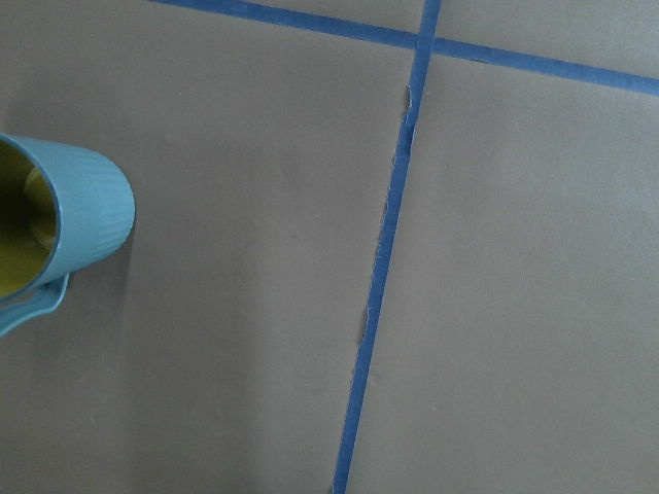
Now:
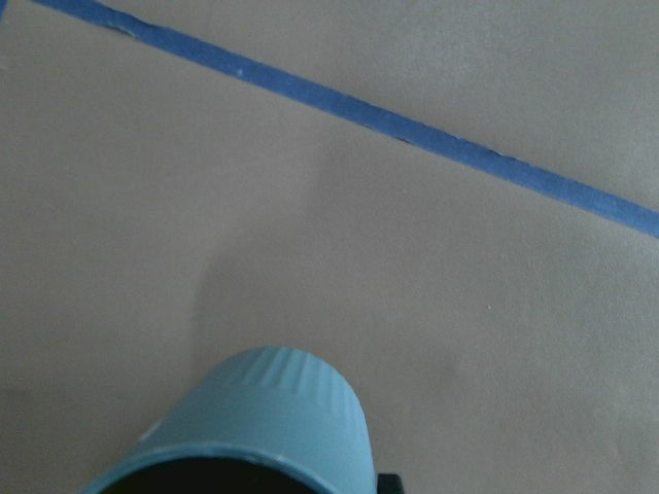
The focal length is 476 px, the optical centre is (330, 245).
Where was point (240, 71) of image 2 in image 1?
out of view
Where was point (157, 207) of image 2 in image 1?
out of view
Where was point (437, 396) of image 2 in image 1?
[163, 161]
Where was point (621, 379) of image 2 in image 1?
[278, 126]
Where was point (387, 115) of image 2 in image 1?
out of view
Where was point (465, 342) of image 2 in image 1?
[172, 121]
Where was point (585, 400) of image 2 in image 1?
[258, 145]
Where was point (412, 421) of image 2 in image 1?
[151, 181]
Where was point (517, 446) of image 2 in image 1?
[222, 184]
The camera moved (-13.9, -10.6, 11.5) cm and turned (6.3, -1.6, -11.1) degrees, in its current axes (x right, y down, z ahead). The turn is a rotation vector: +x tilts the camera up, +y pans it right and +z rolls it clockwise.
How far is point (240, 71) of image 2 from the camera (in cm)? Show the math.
Same point in image 1: out of view, so can't triangulate
Depth by eye ~ 20.6 cm
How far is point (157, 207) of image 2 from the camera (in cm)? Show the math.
Same point in image 1: out of view, so can't triangulate
Depth by eye ~ 20.8 cm
